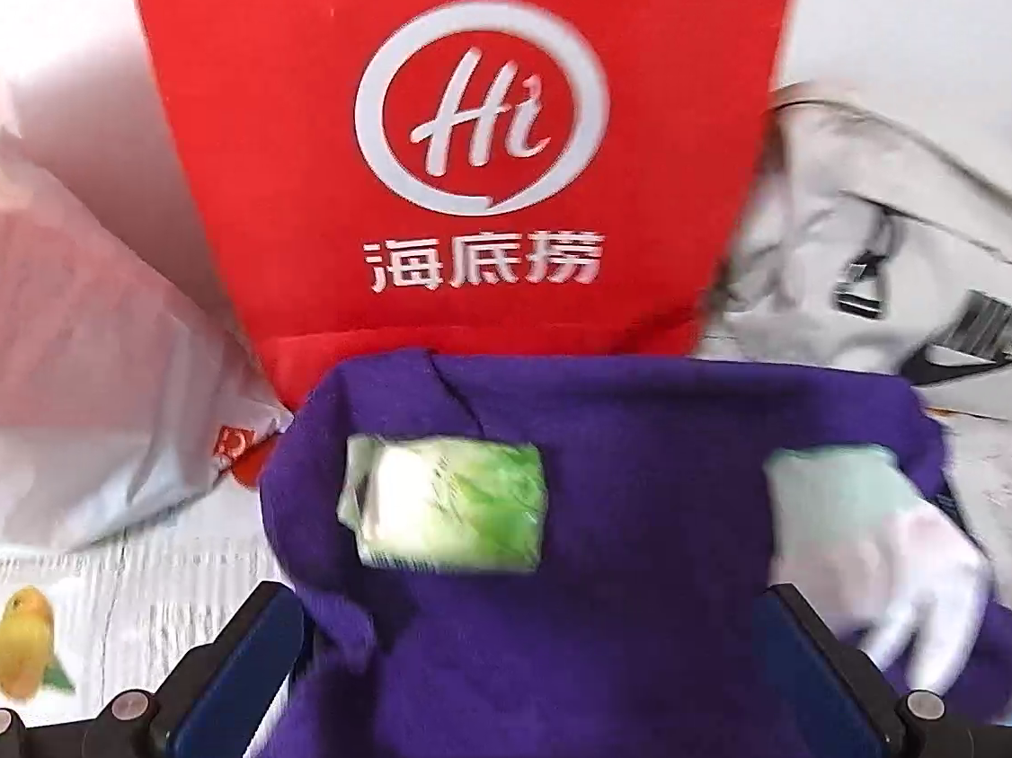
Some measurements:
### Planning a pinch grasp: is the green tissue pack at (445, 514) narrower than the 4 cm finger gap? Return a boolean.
False

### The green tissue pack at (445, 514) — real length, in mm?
85 mm

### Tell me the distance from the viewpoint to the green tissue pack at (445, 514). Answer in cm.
22.0 cm

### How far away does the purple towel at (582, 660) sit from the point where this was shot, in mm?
213 mm

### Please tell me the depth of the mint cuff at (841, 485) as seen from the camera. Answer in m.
0.231 m

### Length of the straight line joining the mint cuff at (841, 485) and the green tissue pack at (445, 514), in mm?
183 mm

